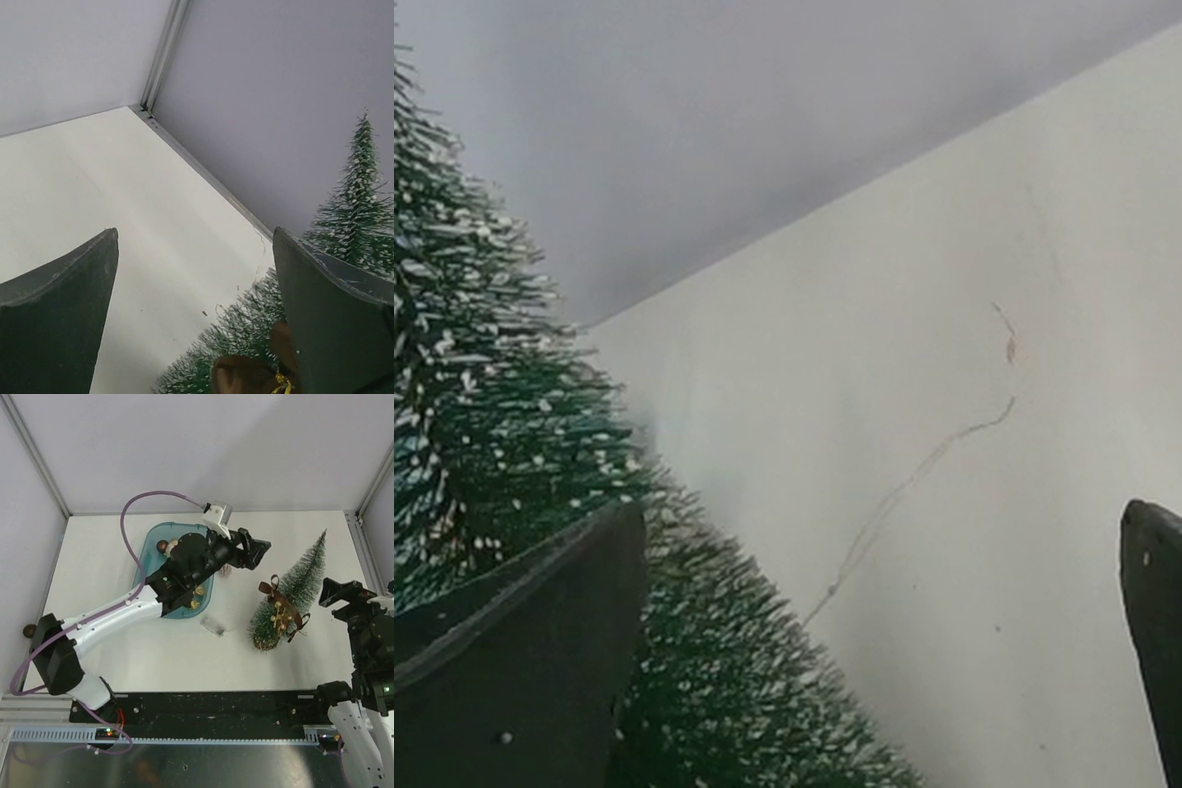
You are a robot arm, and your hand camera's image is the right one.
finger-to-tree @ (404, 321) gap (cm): 8.7
